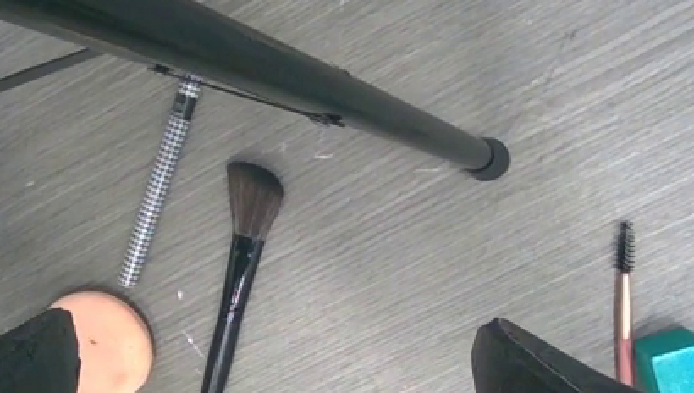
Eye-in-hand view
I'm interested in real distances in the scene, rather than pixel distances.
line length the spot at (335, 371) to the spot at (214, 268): 8cm.
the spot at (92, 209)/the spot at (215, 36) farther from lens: The spot at (92, 209).
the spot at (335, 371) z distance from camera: 35cm.
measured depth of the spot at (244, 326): 35cm.
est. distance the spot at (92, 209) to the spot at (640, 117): 25cm.
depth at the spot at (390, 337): 34cm.
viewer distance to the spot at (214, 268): 35cm.
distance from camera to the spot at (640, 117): 33cm.
